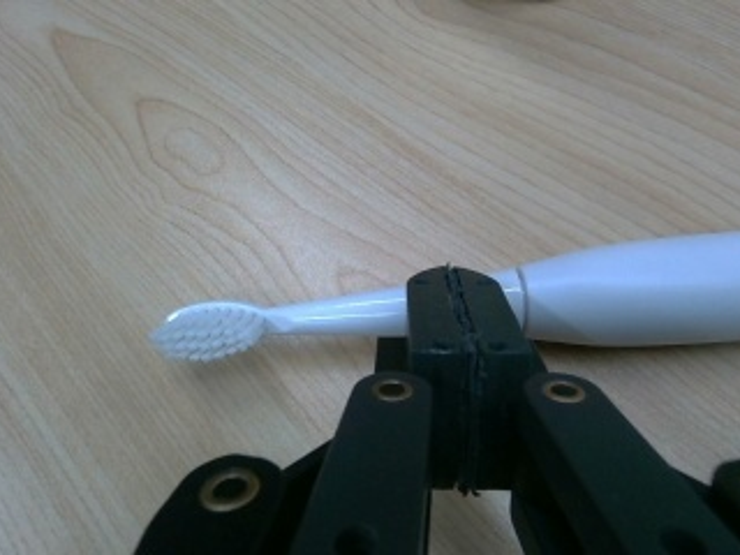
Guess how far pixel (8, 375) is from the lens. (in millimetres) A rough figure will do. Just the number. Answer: 132
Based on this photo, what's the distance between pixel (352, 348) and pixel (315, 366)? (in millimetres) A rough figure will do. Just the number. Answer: 12
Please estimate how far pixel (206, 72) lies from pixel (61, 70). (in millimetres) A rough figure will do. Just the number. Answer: 54
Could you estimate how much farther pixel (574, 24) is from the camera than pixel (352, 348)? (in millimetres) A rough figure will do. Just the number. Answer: 51
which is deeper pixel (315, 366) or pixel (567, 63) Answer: pixel (567, 63)
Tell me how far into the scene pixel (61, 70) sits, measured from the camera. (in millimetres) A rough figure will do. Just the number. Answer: 186
